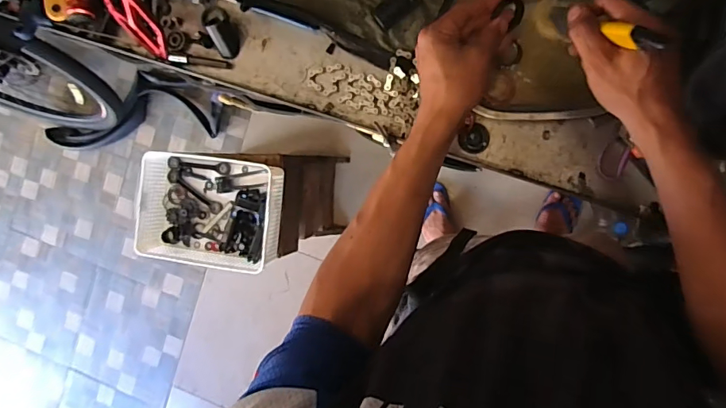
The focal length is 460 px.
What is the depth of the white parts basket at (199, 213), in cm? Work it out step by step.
Edges: (135, 212), (282, 212)
Real size ≈ 35.1 cm
Apparent size = 282 − 135 = 147 px
Distance = focal length × real size / apparent size = 460 × 35.1 / 147 = 109.8 cm
